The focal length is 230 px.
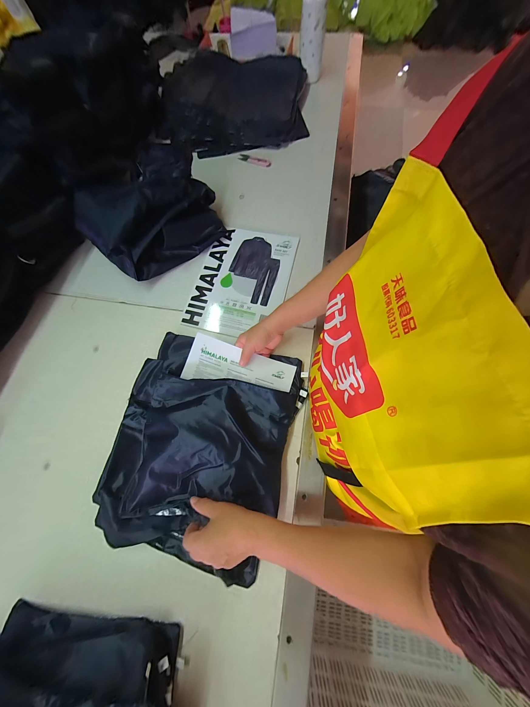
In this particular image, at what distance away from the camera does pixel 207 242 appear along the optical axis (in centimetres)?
56.8

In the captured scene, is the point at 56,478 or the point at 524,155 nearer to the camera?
the point at 524,155

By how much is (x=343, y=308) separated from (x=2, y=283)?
68.8 cm

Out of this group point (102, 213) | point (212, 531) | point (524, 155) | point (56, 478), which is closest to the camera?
point (524, 155)

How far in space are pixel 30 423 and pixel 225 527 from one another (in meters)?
0.447

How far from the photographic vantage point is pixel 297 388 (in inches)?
17.68

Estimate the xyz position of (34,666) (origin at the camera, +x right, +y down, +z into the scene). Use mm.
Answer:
(-303, 412, 306)

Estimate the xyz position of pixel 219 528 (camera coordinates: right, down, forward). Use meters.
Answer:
(-0.063, 0.243, 0.321)

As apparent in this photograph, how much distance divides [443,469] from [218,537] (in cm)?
29.9

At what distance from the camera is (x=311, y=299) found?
41.0cm

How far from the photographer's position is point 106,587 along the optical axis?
37.6 centimetres

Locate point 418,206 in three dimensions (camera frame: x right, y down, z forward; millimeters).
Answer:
(135, -129, 205)

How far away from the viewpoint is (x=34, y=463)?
0.437 metres

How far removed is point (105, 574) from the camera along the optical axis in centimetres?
37.9

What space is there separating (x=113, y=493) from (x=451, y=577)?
466 mm

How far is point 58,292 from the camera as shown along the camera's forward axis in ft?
1.848

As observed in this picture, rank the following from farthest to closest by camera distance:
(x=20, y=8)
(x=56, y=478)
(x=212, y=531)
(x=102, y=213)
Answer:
(x=20, y=8)
(x=102, y=213)
(x=56, y=478)
(x=212, y=531)

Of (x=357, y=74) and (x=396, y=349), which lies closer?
(x=396, y=349)

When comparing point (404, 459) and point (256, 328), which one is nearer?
point (404, 459)

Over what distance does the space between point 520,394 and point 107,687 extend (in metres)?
0.546

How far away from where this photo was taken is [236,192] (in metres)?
0.634

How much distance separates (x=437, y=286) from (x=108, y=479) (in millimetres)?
542

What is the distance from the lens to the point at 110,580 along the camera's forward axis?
37.8 cm
